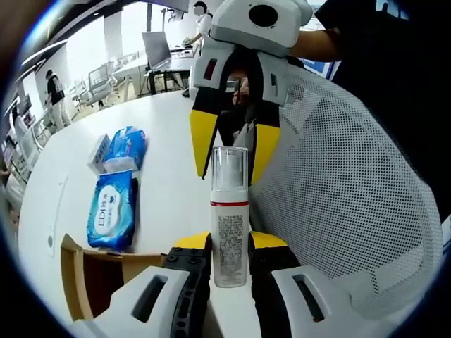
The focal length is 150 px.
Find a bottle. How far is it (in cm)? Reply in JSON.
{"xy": [229, 195], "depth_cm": 10.2}
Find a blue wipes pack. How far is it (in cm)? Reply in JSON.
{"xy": [110, 230], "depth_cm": 19.2}
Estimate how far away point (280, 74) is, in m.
0.113
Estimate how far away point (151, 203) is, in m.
0.276
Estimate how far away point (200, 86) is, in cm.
10.2
